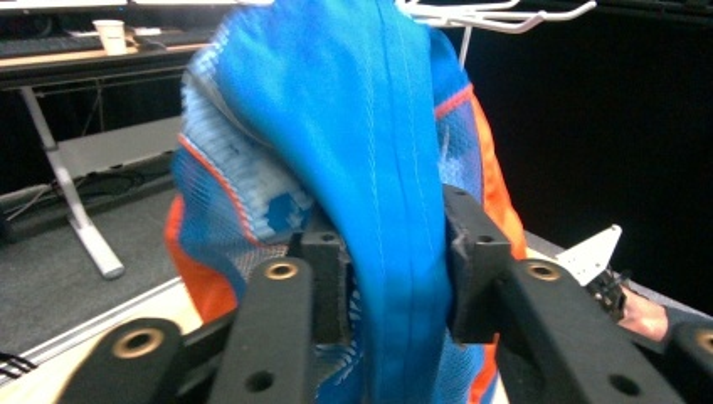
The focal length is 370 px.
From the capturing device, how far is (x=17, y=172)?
5.511 ft

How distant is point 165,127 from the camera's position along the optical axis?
1677 mm

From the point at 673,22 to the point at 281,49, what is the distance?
109.9cm

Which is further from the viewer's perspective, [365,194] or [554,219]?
[554,219]

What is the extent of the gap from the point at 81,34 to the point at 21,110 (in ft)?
2.12

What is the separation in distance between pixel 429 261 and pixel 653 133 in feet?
3.69

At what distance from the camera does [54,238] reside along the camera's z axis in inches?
60.27

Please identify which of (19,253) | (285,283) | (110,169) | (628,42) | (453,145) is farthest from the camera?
(110,169)

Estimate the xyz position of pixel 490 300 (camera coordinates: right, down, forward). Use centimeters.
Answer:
(3.0, 2.2, 8.0)

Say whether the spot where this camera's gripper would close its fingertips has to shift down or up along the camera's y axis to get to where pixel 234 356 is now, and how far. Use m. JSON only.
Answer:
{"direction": "down", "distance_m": 0.021}

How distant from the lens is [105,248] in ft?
4.73

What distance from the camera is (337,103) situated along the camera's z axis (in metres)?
0.09

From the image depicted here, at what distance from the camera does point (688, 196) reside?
3.013 feet

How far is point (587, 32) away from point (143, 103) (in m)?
1.78

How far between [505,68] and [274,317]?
1.22 metres

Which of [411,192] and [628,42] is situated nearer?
[411,192]

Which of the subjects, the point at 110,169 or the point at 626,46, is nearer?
the point at 626,46

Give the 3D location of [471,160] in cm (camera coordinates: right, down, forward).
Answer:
(4.0, -1.5, 12.8)

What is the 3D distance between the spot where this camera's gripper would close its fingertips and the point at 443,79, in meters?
0.06

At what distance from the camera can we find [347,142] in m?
0.09

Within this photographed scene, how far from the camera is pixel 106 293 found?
131.5 centimetres

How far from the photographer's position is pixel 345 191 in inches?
3.46

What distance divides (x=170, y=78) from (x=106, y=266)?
0.91 metres

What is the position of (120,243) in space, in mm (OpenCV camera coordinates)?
(-1002, 173, 1537)

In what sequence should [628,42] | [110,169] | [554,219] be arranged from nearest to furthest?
[628,42] < [554,219] < [110,169]

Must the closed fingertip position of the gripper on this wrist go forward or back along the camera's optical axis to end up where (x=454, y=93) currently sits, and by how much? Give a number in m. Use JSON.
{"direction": "forward", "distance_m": 0.023}

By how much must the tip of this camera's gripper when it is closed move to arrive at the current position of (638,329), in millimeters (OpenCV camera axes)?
(347, 158, 347)
